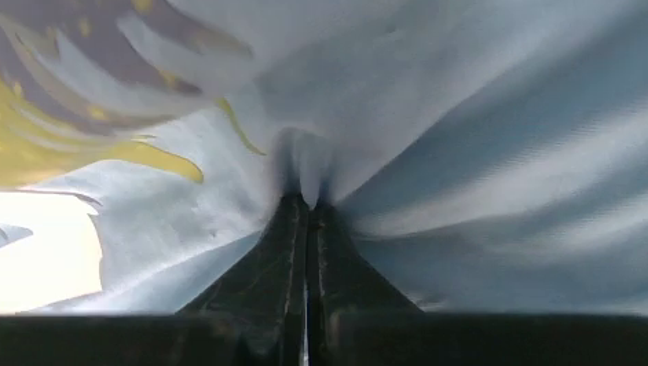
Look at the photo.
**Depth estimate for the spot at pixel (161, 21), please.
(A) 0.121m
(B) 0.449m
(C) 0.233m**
A

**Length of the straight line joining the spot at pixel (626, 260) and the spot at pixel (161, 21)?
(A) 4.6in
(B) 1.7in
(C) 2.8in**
A

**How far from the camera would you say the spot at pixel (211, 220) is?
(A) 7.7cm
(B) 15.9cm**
B

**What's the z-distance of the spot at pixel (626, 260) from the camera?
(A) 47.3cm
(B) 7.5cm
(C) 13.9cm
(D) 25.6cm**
C

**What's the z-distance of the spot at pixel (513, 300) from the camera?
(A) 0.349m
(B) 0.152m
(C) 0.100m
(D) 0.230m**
B

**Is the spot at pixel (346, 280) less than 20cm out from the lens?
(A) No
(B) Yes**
B

